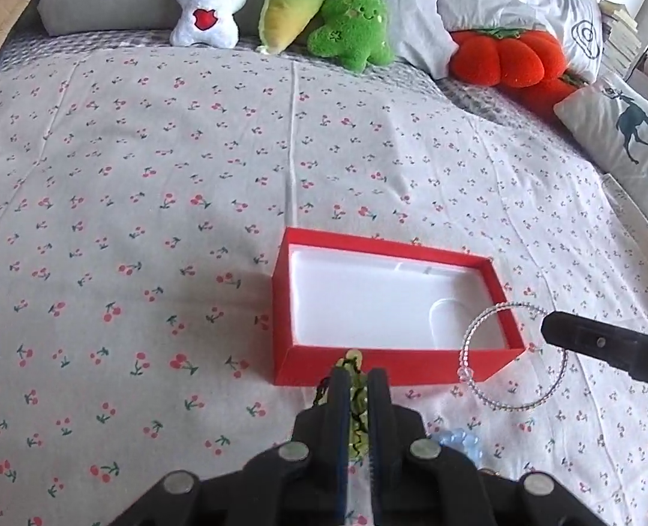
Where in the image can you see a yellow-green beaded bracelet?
(357,419)

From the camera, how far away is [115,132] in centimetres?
33.9

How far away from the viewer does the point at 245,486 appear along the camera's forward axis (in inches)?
2.43

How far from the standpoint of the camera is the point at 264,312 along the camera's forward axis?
266mm

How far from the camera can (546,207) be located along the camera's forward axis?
0.496 meters

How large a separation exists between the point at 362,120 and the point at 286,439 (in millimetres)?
376

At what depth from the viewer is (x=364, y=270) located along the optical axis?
27.4cm

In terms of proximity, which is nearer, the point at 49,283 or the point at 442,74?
the point at 49,283

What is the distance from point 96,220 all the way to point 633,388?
0.600m

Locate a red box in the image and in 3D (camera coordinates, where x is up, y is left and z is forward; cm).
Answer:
(312,368), at (-6.4, 0.8, 21.8)

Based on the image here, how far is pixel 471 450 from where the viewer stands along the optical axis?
0.233 meters

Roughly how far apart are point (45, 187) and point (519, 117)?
87.1 centimetres

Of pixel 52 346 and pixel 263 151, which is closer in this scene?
pixel 52 346

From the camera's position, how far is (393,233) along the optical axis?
0.350 meters

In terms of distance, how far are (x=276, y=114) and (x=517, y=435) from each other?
1.359ft

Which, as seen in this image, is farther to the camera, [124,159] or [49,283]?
[124,159]

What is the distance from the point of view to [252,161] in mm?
373

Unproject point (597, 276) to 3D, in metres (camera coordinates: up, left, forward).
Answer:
(-0.014, -0.395, 0.428)

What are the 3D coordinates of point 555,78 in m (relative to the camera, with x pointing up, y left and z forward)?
(0.486, -0.573, 0.721)
